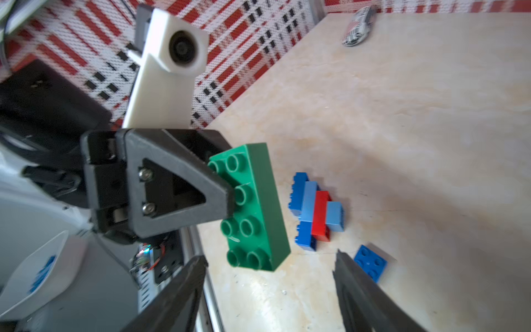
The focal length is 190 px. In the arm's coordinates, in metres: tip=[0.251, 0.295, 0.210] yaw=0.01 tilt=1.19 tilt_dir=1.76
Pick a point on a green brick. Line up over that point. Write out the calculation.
Green brick: at (253, 231)
Spot straight below the gripper: (271, 271)
Gap right in the image ≈ -0.003 m
Gap up in the image ≈ 0.015 m
Image right, in the arm's axes = (cos(yaw), sin(yaw)) = (cos(0.01), sin(0.01)) = (1.000, 0.010)
Image up, in the arm's axes = (-sin(yaw), cos(yaw)) = (-0.010, 1.000)
Move = gap right * image right + gap up * image up = -0.003 * (1.000, 0.010) + 0.015 * (-0.010, 1.000) = (-0.003, 0.015) m
Goal = tip + move = (0.251, 0.295) + (-0.003, 0.015) = (0.248, 0.310) m
Distance to move = sqrt((-0.003)^2 + 0.015^2) = 0.015 m
Lined up before moving (within 0.02 m)? 0.015 < 0.02, so yes
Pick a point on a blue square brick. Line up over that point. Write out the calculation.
Blue square brick: at (373, 264)
Spot straight below the gripper: (271, 271)
Gap right in the image ≈ 0.060 m
Gap up in the image ≈ 0.036 m
Image right, in the arm's axes = (cos(yaw), sin(yaw)) = (cos(0.01), sin(0.01)) = (1.000, 0.010)
Image up, in the arm's axes = (-sin(yaw), cos(yaw)) = (-0.010, 1.000)
Move = gap right * image right + gap up * image up = 0.060 * (1.000, 0.010) + 0.036 * (-0.010, 1.000) = (0.060, 0.037) m
Goal = tip + move = (0.251, 0.295) + (0.060, 0.037) = (0.311, 0.332) m
Distance to move = sqrt(0.060^2 + 0.037^2) = 0.070 m
Lined up before moving (within 0.02 m)? 0.070 >= 0.02, so no
